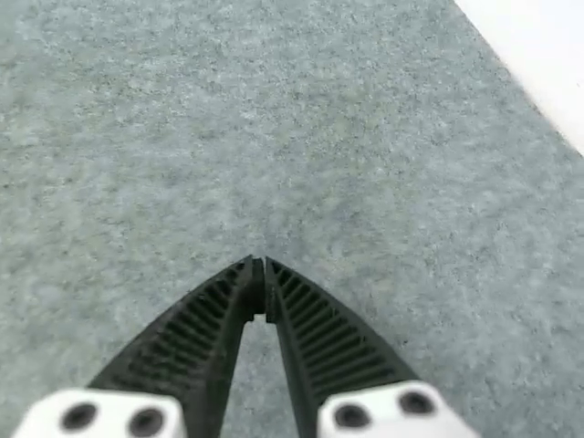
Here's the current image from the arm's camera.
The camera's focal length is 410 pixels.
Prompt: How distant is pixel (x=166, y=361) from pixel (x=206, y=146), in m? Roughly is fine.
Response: 0.14 metres

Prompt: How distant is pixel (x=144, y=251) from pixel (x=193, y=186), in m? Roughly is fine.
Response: 0.04 metres

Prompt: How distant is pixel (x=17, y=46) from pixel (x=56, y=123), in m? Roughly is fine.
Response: 0.05 metres

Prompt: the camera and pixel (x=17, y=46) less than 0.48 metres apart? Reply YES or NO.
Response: YES

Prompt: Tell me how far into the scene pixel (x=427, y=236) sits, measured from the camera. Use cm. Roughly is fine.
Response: 21 centimetres

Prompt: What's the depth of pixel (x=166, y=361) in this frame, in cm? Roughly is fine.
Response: 9 centimetres

